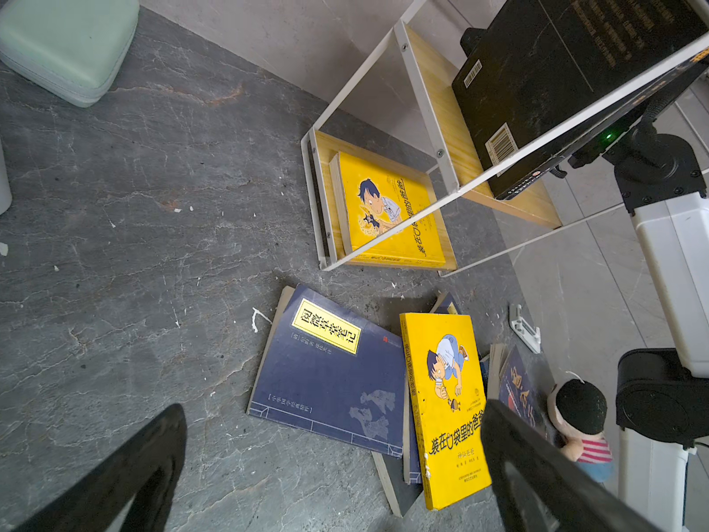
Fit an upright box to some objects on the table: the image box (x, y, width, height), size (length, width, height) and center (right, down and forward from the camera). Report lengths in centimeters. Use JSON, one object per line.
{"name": "dark blue book", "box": [247, 285, 159, 173], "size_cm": [18.4, 12.6, 3.3], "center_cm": [-2.0, 11.4, 35.1]}

